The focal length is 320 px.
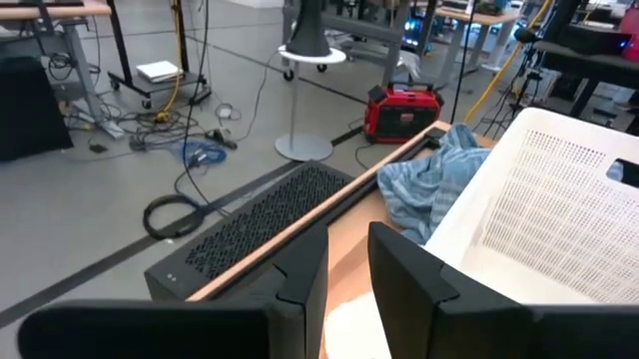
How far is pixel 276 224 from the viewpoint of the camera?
0.830 metres

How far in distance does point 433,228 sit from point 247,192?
1.613m

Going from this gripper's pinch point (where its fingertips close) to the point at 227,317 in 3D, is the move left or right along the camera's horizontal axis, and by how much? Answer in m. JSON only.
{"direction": "left", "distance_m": 0.020}

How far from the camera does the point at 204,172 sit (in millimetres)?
2079

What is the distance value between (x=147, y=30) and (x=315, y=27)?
3.214 metres

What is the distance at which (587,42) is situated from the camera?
95.2 centimetres

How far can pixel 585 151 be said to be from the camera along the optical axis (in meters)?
0.393

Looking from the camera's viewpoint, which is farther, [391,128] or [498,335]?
[391,128]

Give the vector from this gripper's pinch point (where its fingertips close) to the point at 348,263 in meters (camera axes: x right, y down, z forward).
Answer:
(0.028, 0.097, 0.353)

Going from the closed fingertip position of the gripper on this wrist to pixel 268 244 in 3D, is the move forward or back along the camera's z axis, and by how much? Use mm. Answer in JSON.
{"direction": "forward", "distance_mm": 358}

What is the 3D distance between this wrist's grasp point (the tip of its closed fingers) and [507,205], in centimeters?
44.0

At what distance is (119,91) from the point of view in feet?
9.593

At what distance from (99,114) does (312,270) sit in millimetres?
2914

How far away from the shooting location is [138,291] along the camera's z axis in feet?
4.356

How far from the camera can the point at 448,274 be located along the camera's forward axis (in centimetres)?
6.8

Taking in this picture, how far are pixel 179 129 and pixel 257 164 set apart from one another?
0.782 m

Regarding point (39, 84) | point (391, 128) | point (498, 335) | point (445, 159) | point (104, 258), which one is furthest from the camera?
point (391, 128)

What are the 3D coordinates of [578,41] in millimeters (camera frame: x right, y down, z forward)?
(766, -422, 955)

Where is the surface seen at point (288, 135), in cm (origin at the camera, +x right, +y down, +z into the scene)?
(-27.4, -37.9, 258.6)

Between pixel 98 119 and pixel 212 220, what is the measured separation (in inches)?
56.85

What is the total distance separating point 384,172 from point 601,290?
344mm

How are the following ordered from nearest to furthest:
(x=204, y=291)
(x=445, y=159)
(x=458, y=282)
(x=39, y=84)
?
(x=458, y=282) → (x=204, y=291) → (x=445, y=159) → (x=39, y=84)

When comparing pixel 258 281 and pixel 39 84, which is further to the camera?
pixel 39 84

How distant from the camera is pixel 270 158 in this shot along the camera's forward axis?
231.0 cm

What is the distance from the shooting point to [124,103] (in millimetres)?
2752

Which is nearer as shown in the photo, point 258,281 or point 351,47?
point 258,281

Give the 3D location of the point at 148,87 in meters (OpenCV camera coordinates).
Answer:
(-1.534, -0.842, 2.829)
